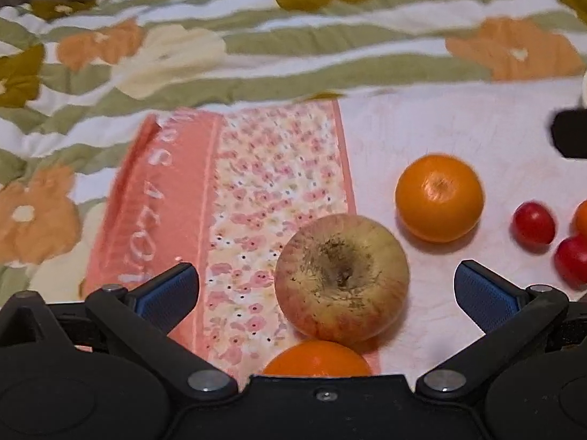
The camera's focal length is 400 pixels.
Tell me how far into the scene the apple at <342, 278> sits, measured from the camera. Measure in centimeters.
19.4 cm
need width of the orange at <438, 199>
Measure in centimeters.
5.9 cm
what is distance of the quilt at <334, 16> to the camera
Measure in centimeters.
79.1 cm
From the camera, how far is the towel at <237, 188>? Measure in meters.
0.309 m
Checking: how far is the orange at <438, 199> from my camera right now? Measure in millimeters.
242 mm
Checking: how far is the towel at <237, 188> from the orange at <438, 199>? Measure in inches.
6.1 in
